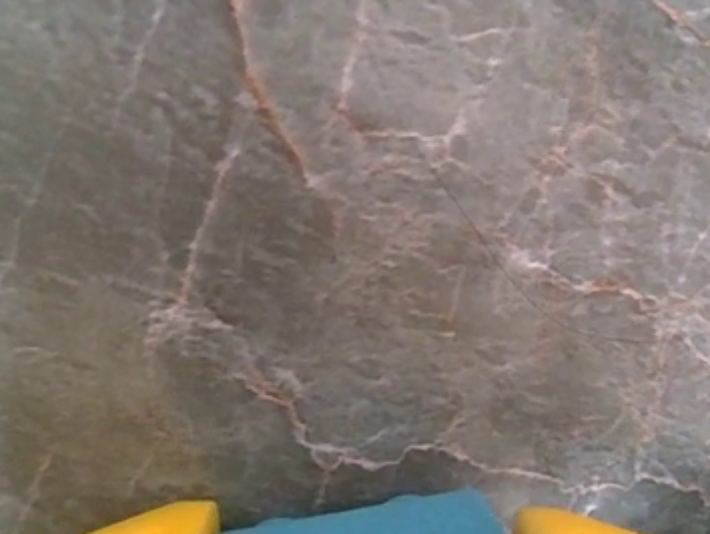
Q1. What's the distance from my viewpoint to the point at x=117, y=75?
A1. It's roughly 7.1 cm from the lens.

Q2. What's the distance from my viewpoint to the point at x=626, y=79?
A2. It's roughly 8.5 cm from the lens.

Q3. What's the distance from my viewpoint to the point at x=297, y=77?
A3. It's roughly 7.6 cm from the lens.

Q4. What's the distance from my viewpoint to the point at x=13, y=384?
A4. It's roughly 8.0 cm from the lens.

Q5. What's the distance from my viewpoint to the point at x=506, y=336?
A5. It's roughly 9.3 cm from the lens.

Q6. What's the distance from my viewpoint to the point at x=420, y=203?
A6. It's roughly 8.4 cm from the lens.

